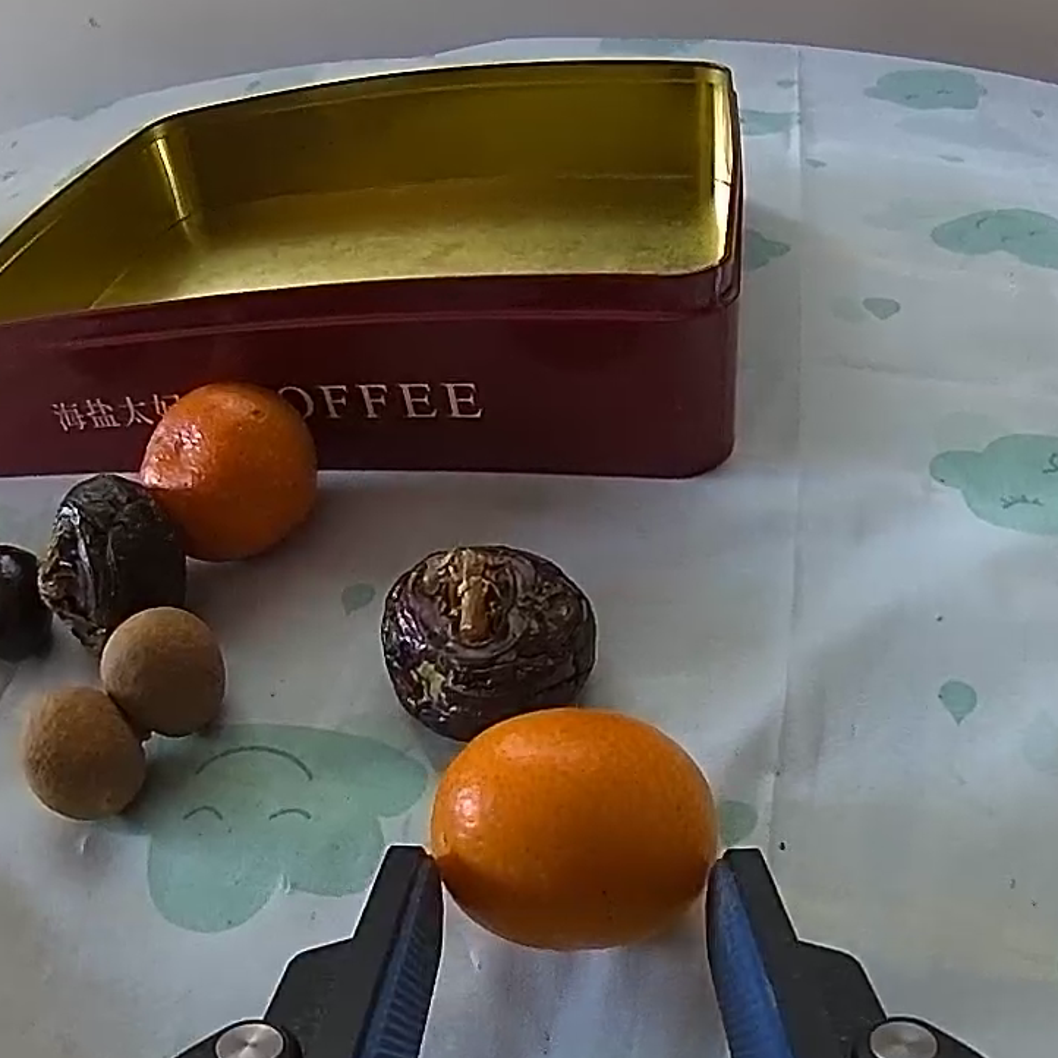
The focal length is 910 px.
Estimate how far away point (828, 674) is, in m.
0.166
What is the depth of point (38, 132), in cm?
51.2
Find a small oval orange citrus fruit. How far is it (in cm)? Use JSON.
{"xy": [572, 825], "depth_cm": 11.2}
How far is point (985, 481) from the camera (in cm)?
19.7
